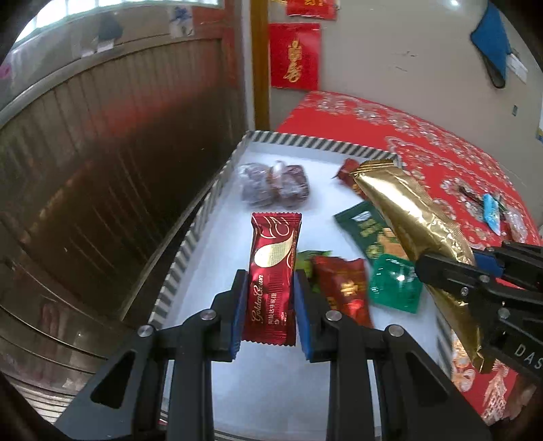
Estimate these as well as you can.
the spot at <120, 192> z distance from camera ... 29.5 centimetres
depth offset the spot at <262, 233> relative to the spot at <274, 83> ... -50.7 centimetres
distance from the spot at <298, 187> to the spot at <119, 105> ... 31.2 centimetres
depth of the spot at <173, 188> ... 43.5 centimetres
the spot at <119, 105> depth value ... 23.1 centimetres
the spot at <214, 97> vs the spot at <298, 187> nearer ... The spot at <298, 187>
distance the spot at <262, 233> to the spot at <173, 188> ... 38.0 centimetres
